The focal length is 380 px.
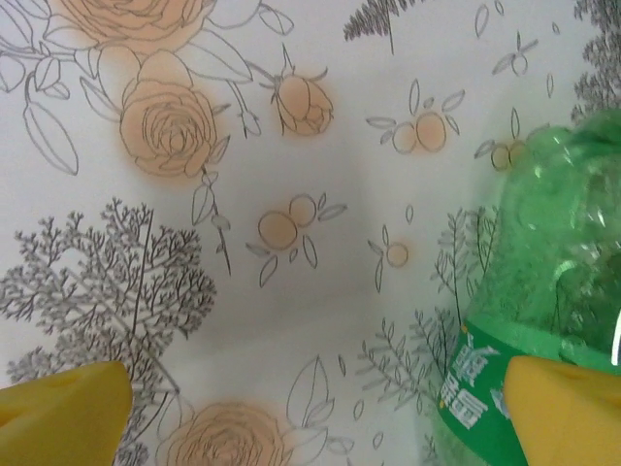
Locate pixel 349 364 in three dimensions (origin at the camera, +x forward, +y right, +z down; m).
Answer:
(0.132, 0.013, 0.046)

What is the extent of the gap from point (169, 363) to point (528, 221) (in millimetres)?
134

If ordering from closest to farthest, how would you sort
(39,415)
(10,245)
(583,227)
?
(39,415) → (10,245) → (583,227)

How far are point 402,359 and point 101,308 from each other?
0.101 meters

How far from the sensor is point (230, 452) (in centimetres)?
12.6

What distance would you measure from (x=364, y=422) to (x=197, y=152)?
0.109 m

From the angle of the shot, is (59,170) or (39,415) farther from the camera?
(59,170)

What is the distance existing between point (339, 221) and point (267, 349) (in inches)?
1.89

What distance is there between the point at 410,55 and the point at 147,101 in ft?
0.271

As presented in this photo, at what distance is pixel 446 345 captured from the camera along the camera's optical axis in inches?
5.54

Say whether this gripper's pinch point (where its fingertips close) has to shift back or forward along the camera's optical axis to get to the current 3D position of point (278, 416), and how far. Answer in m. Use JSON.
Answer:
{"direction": "forward", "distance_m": 0.035}

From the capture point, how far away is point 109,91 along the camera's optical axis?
0.103 metres

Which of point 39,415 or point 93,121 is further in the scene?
point 93,121

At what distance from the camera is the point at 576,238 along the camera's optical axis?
13.4 cm

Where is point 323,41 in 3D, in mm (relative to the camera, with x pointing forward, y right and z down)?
(115, 3, -58)

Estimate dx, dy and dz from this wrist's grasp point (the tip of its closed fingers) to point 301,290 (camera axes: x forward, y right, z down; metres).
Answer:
(0.031, -0.005, -0.017)

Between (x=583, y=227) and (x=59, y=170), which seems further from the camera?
(x=583, y=227)

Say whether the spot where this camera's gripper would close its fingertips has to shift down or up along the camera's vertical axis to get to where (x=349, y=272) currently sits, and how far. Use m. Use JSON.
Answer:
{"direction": "up", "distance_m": 0.022}

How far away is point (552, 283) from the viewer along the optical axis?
0.447ft

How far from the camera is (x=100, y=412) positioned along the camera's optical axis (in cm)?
8.2

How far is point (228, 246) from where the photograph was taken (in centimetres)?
11.6

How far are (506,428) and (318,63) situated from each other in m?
0.119

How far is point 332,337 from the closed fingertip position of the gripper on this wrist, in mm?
36

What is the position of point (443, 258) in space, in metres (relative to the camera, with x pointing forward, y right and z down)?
(0.135, 0.047, 0.009)

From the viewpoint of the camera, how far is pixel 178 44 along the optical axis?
105 millimetres

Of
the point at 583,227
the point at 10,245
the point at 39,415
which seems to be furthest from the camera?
the point at 583,227

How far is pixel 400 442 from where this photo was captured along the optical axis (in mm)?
142
